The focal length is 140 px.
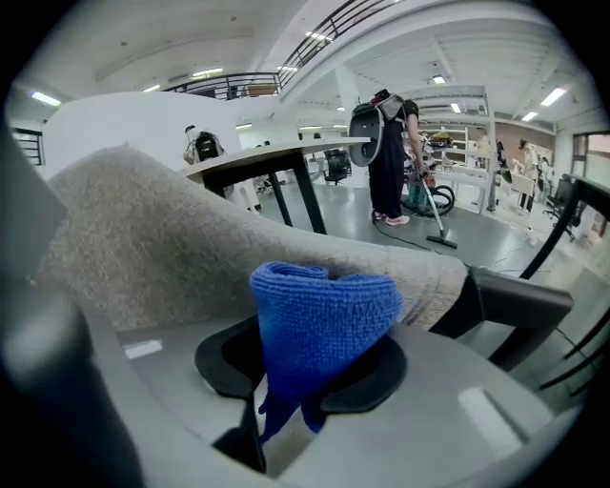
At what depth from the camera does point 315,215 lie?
58.5 cm

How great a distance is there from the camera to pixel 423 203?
1.361 m

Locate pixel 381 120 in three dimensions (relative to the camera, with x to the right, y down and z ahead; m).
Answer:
(0.540, -0.848, 0.763)

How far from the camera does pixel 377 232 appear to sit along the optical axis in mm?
1295

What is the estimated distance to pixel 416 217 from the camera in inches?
53.71

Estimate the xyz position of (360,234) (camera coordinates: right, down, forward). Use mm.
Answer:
(531, -61, 1315)

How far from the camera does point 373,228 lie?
1.367m

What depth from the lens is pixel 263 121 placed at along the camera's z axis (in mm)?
4267

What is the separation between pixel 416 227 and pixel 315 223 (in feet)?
3.976

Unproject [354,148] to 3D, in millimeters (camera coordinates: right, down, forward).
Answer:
(421, -796, 1072)

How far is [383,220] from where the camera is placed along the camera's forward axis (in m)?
1.439

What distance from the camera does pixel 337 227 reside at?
5.067 ft

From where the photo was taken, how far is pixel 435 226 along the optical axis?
1153 mm

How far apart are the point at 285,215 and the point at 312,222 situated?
396 millimetres
